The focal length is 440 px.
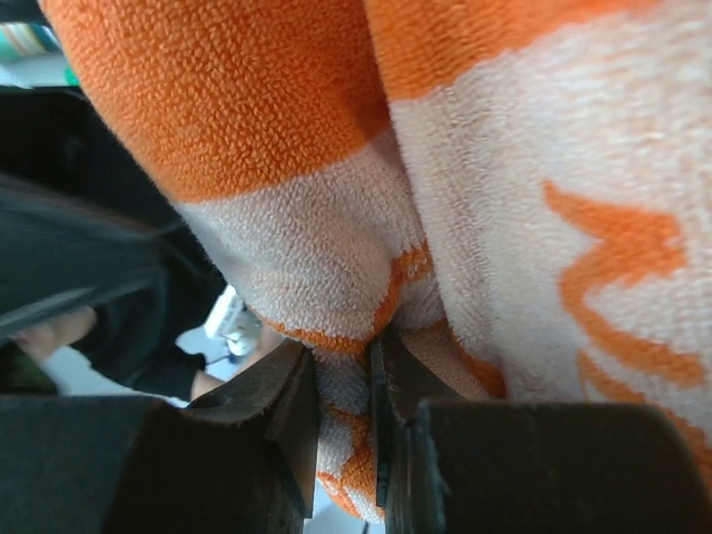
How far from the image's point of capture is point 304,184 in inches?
3.57

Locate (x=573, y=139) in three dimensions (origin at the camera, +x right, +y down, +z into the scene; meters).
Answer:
(0.033, -0.020, 0.069)

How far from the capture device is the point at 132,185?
0.552 feet

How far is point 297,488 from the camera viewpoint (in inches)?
3.39

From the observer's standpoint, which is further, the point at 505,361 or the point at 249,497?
the point at 505,361

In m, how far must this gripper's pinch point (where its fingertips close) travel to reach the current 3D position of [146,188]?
0.094

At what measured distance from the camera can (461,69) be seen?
0.079 metres

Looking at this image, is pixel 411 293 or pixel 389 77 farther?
pixel 411 293

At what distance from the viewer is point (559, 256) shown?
83mm

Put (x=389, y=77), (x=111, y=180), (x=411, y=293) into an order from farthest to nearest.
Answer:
(x=111, y=180) > (x=411, y=293) > (x=389, y=77)

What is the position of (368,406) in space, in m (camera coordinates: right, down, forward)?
(0.001, 0.039, 0.119)

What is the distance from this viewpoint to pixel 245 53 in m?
0.079

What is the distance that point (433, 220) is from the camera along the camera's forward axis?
101mm

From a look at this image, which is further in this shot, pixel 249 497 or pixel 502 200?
pixel 502 200

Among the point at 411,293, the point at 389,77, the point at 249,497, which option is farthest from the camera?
the point at 411,293

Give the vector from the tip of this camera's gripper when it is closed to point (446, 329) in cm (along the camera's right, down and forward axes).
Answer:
(2.9, 0.0, -2.2)

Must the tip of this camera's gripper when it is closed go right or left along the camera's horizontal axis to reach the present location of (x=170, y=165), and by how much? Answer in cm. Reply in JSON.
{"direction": "left", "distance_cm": 3.4}

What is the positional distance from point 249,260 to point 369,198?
0.031 metres

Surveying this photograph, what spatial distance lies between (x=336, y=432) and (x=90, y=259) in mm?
74

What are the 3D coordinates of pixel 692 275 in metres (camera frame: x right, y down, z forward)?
(0.047, 0.002, 0.063)

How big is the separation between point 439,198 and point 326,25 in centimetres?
4.2

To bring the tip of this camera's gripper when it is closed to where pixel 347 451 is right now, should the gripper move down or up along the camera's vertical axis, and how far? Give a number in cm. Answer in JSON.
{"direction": "down", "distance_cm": 3.3}

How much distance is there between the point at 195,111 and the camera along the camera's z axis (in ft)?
0.270

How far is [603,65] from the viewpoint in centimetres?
6.0

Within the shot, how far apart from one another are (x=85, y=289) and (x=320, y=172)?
5.9cm

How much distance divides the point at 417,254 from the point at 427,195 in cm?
1.7
